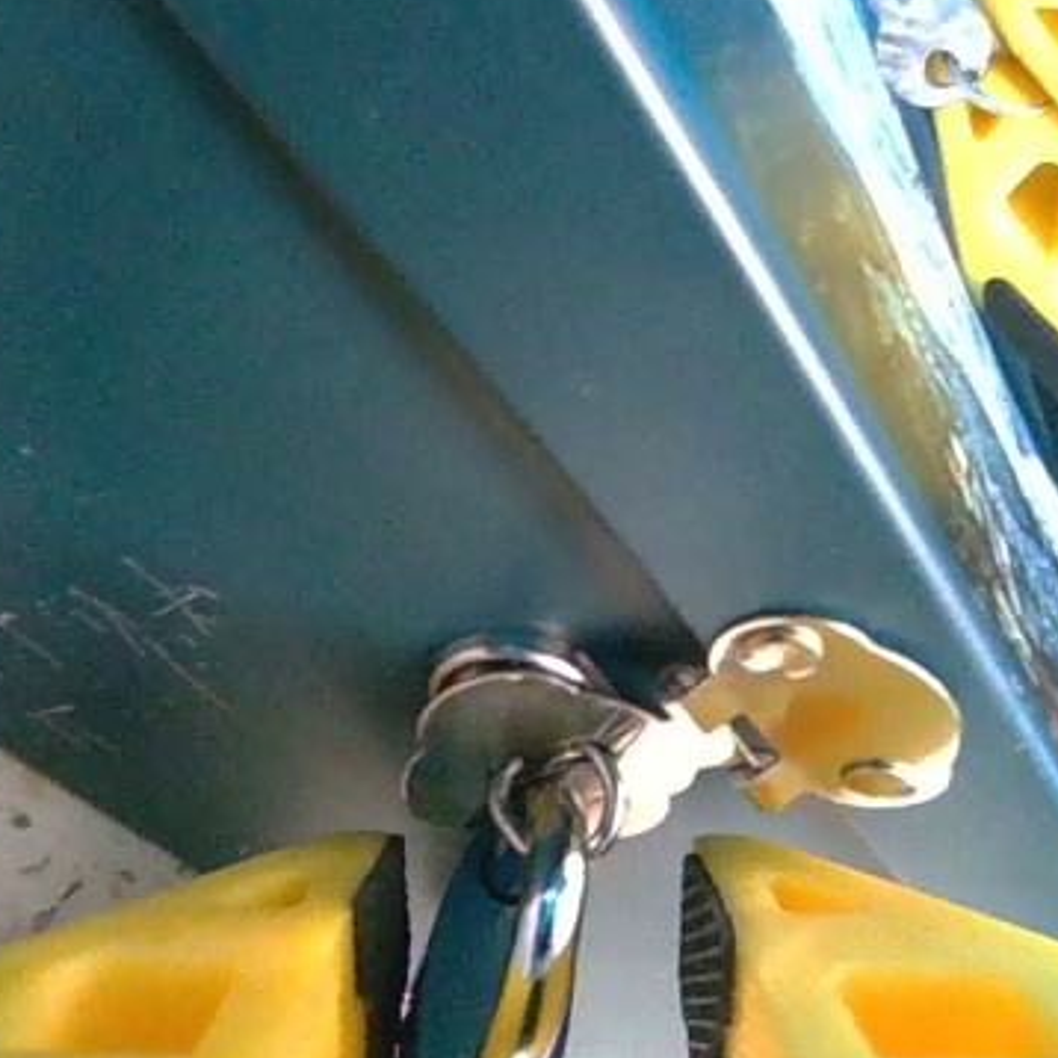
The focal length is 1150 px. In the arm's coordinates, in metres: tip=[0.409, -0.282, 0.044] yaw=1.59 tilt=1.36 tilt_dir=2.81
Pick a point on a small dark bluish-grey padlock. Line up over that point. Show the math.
Small dark bluish-grey padlock: pixel (459, 1006)
Spot straight below the gripper: (538, 893)
Offset right in the image ~ -0.010 m
Offset up in the image ~ -0.012 m
Image right, in the arm's axes = (cos(yaw), sin(yaw)) = (cos(1.59), sin(1.59)) = (-0.019, 1.000)
Image up, in the arm's axes = (-sin(yaw), cos(yaw)) = (-1.000, -0.019)
Move = offset right * image right + offset up * image up = -0.010 * (-0.019, 1.000) + (-0.012) * (-1.000, -0.019) = (0.012, -0.010) m
Goal = tip + move = (0.409, -0.282) + (0.012, -0.010) = (0.421, -0.292) m
Length of the move = sqrt(0.012**2 + (-0.010)**2) = 0.016 m
Lined up before moving (within 0.02 m)? 0.016 < 0.02, so yes
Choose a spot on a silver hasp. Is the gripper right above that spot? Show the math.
Silver hasp: pixel (495, 704)
Spot straight below the gripper: (538, 893)
Offset right in the image ~ -0.021 m
Offset up in the image ~ 0.004 m
Image right, in the arm's axes = (cos(yaw), sin(yaw)) = (cos(1.59), sin(1.59)) = (-0.019, 1.000)
Image up, in the arm's axes = (-sin(yaw), cos(yaw)) = (-1.000, -0.019)
Move = offset right * image right + offset up * image up = -0.021 * (-0.019, 1.000) + 0.004 * (-1.000, -0.019) = (-0.004, -0.021) m
Goal = tip + move = (0.409, -0.282) + (-0.004, -0.021) = (0.405, -0.303) m
Length of the move = sqrt((-0.004)**2 + (-0.021)**2) = 0.021 m
Lined up (within 0.02 m)? 0.021 >= 0.02, so no
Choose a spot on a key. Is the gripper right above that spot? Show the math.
Key: pixel (929, 36)
Spot straight below the gripper: (538, 893)
Offset right in the image ~ 0.006 m
Offset up in the image ~ 0.093 m
Image right, in the arm's axes = (cos(yaw), sin(yaw)) = (cos(1.59), sin(1.59)) = (-0.019, 1.000)
Image up, in the arm's axes = (-sin(yaw), cos(yaw)) = (-1.000, -0.019)
Move = offset right * image right + offset up * image up = 0.006 * (-0.019, 1.000) + 0.093 * (-1.000, -0.019) = (-0.093, 0.004) m
Goal = tip + move = (0.409, -0.282) + (-0.093, 0.004) = (0.316, -0.278) m
Length of the move = sqrt((-0.093)**2 + 0.004**2) = 0.093 m
Lined up (within 0.02 m)? 0.093 >= 0.02, so no
